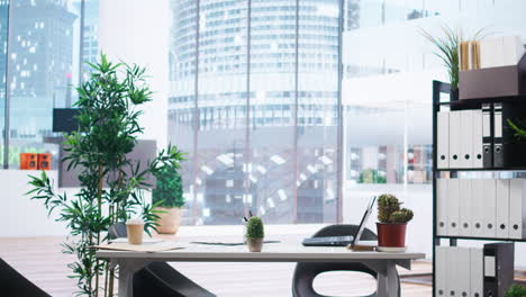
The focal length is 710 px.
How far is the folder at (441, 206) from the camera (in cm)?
430.5
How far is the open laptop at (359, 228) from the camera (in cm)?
324.2
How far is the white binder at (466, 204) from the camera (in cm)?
421.9
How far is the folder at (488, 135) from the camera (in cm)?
410.2
